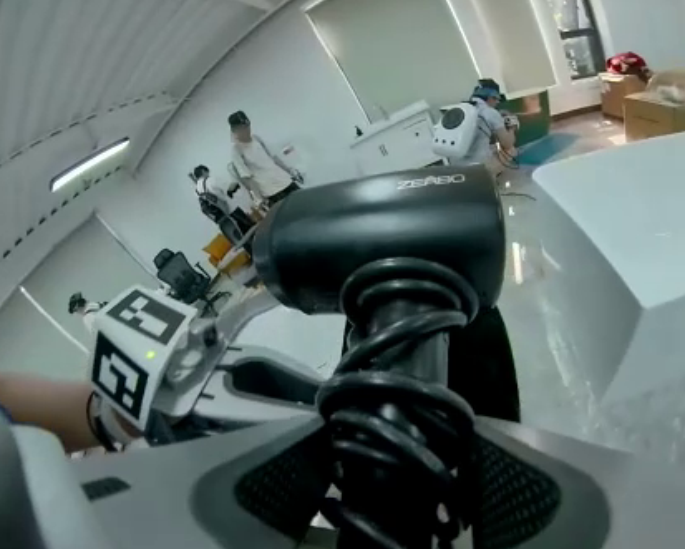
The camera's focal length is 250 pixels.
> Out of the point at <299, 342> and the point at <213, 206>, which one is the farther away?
Looking at the point at <299, 342> and the point at <213, 206>, the one further back is the point at <213, 206>.
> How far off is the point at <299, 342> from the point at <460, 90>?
Going straight from the point at <460, 90> to the point at <299, 342> covers 3.54 meters.
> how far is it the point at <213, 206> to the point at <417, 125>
Going straight from the point at <213, 206> to the point at <417, 125> covers 3.02 meters.
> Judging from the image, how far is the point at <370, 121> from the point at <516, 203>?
The Euclidean distance from the point at <370, 121> to the point at <516, 203> measures 2.32 meters.
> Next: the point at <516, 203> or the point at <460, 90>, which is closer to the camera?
The nearer to the camera, of the point at <516, 203> and the point at <460, 90>, is the point at <516, 203>.
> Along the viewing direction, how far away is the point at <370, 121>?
The estimated depth of the point at <370, 121> from the camera is 3.09 meters.
